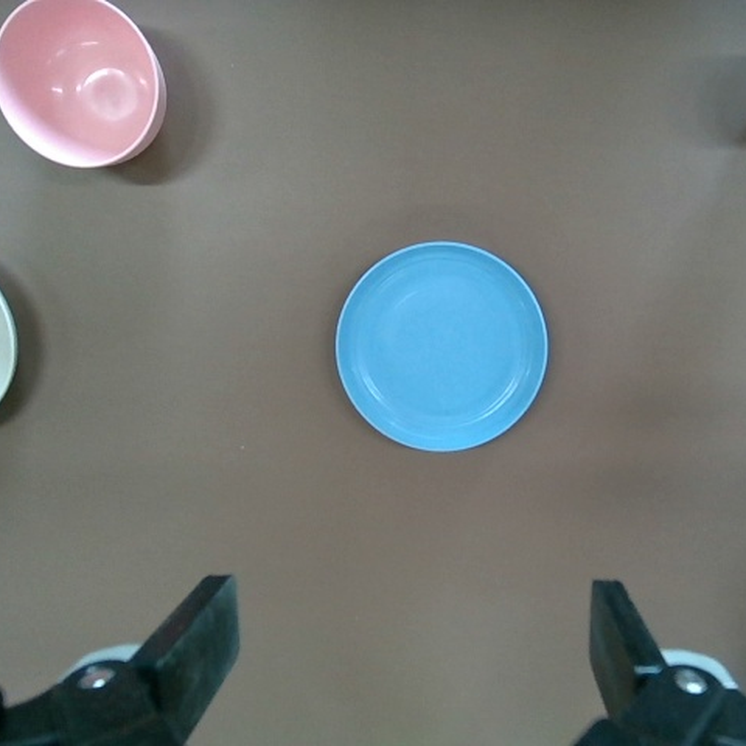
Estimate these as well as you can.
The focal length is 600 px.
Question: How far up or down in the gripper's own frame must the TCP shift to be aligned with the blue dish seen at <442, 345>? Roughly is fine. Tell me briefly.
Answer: Shift 4cm up.

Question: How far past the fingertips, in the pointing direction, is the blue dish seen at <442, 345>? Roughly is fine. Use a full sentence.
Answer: Only counting the approach direction, the blue dish seen at <442, 345> is forward of the fingertip plane by 43cm.

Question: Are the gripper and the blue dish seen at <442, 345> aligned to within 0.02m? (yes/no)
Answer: no

